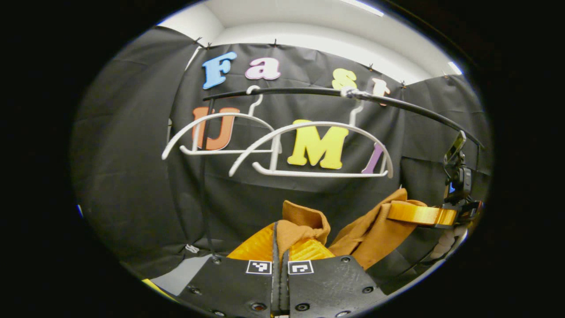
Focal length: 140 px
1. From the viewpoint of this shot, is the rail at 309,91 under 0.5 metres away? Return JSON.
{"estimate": true}
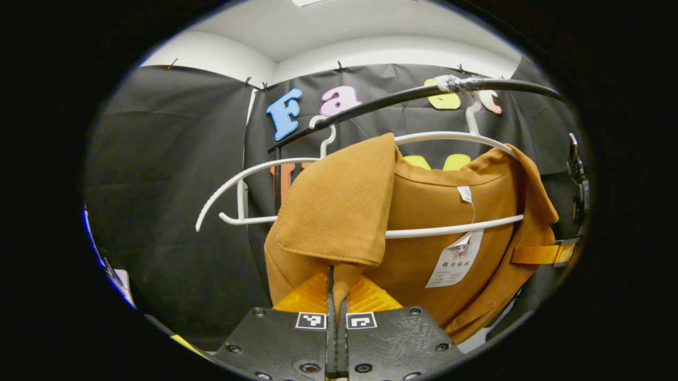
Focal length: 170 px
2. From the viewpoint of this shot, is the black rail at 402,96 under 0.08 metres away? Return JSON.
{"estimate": false}
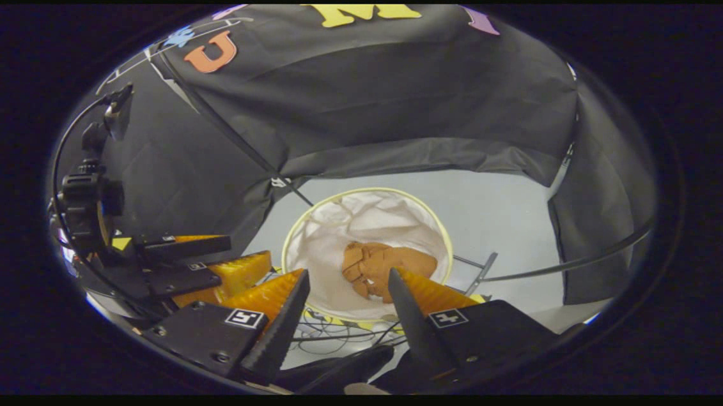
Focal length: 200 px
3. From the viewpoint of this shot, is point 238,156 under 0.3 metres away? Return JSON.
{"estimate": false}
